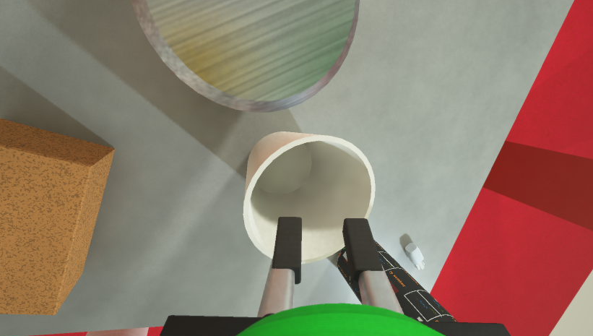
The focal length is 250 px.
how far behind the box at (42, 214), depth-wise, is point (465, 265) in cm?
Point (465, 265) is 184.3 centimetres farther back.
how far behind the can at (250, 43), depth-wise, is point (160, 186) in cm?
Point (160, 186) is 12.2 centimetres farther back.
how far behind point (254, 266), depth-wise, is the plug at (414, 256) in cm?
The plug at (414, 256) is 5.4 centimetres farther back.
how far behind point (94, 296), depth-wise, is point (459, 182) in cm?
Point (459, 182) is 9.6 centimetres farther back.
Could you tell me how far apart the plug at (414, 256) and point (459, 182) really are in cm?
Around 10.5 centimetres, point to point.
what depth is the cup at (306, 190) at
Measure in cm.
22.0 centimetres from the camera.
